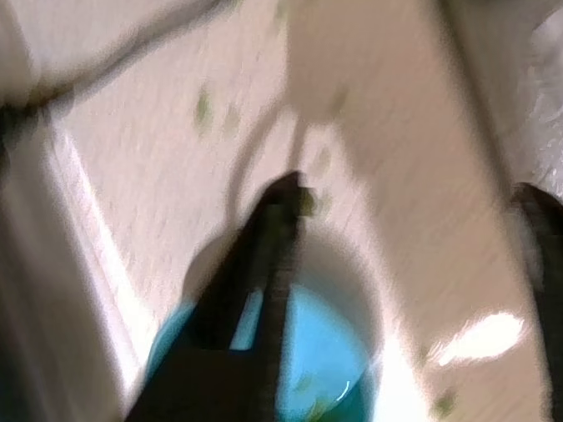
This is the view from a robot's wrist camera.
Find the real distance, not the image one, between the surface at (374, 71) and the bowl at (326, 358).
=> The straight-line distance between the surface at (374, 71) and the bowl at (326, 358) is 6.0 in.
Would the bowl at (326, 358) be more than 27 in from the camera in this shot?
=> no
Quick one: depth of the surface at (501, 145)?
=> In this image, the depth of the surface at (501, 145) is roughly 9.9 in.
